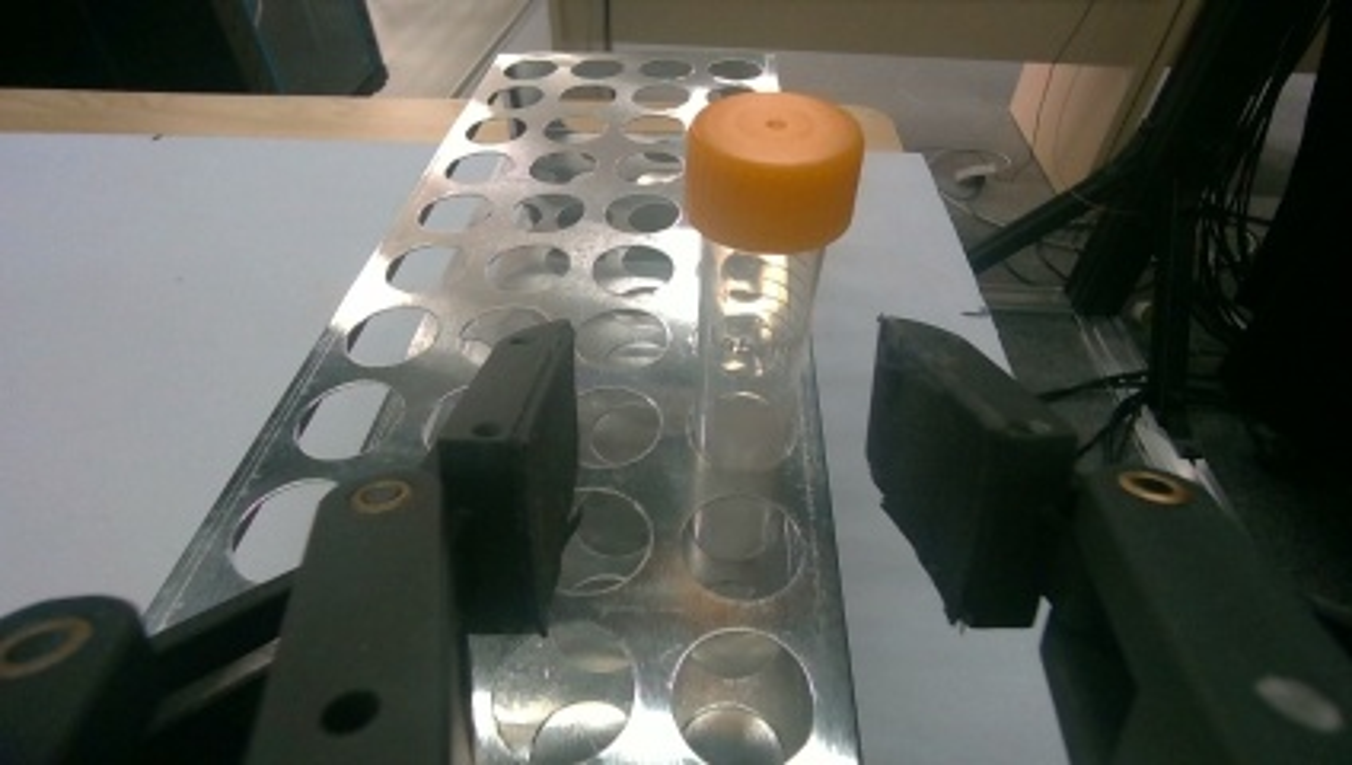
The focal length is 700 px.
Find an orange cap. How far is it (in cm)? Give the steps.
Location: (773, 141)
Edge pixels: (687, 172), (859, 172)
Apparent span = 859 − 687 = 172 px
Physical span ≈ 2.1 cm
Distance from the camera = focal length × physical span / apparent span = 700 × 2.1 / 172 = 8.5 cm
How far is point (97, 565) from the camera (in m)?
0.188
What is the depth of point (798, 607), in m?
0.101
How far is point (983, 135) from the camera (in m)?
1.844
